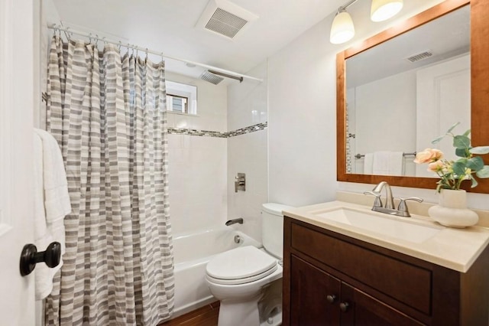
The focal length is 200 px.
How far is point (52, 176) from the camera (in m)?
0.812
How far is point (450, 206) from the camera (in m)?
0.783
